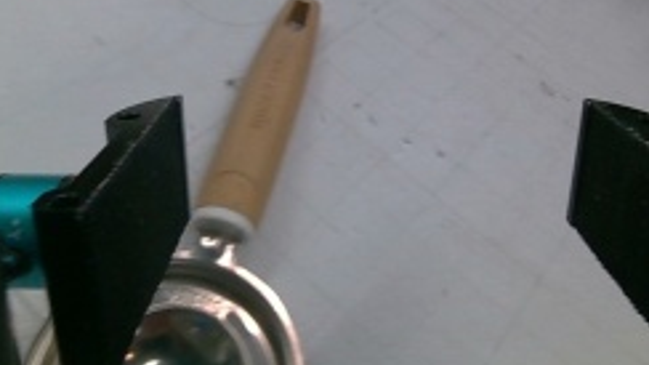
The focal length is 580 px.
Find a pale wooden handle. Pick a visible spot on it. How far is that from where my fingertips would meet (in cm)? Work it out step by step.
Where the fingertips would meet: pixel (374, 144), depth: about 11.4 cm
Pale wooden handle: pixel (235, 187), depth: about 18.2 cm
Ahead = object depth - fingertip depth = 18.2 - 11.4 = 6.8 cm
Right of the fingertips: about -3.8 cm
Down from the fingertips: about 1.8 cm
Distance = sqrt(ahead^2 + right^2 + down^2) = sqrt(6.8^2 + (-3.8)^2 + 1.8^2) = 8.0 cm
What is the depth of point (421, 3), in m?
0.291
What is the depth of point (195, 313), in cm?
16.6
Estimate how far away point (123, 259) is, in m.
0.076
